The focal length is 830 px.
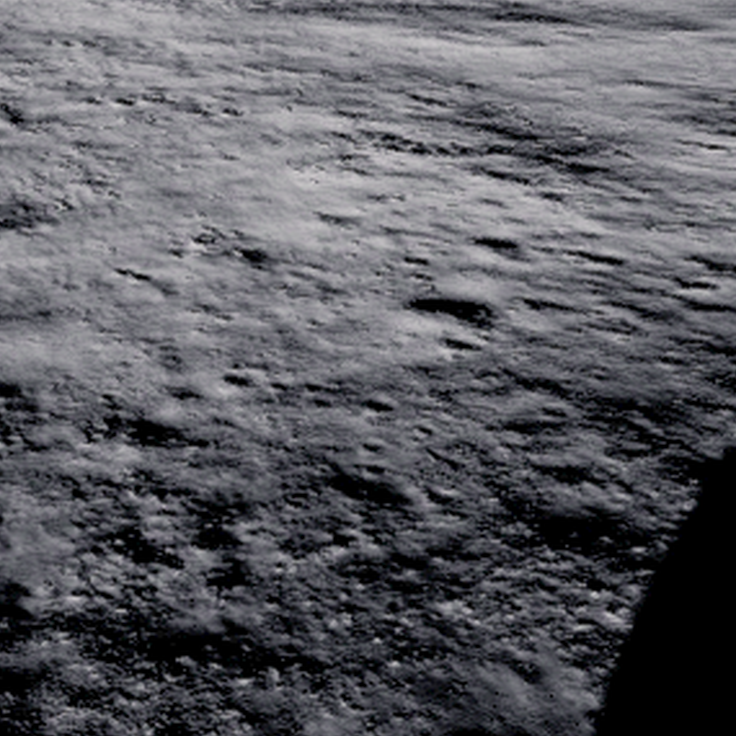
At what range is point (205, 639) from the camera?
837 cm

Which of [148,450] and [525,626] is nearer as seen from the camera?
[525,626]

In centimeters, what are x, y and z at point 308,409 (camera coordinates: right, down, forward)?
(-81, 53, 1199)

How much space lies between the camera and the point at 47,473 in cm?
1112

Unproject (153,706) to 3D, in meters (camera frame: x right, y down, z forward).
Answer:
(-1.80, 2.86, 7.70)

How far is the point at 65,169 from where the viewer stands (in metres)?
21.9

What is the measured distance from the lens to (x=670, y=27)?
38.4m

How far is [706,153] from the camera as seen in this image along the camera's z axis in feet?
71.1

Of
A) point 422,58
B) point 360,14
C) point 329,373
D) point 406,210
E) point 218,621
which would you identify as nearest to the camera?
point 218,621

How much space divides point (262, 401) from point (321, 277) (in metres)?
4.20

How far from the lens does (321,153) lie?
22.5 m

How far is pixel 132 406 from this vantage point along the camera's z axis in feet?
40.7

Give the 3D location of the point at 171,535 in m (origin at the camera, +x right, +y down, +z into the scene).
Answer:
(-2.16, 1.83, 9.82)

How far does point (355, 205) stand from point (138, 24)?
27371 millimetres

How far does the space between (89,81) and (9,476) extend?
2315 centimetres

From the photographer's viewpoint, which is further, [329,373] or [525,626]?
[329,373]

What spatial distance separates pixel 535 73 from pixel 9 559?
2657 centimetres

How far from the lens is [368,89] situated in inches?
1126

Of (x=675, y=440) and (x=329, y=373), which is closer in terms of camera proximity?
(x=675, y=440)

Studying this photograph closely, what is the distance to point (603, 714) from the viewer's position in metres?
6.99

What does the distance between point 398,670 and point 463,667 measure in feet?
1.88

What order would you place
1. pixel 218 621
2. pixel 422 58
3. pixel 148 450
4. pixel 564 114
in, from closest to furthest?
1. pixel 218 621
2. pixel 148 450
3. pixel 564 114
4. pixel 422 58

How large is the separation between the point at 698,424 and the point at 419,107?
1845cm
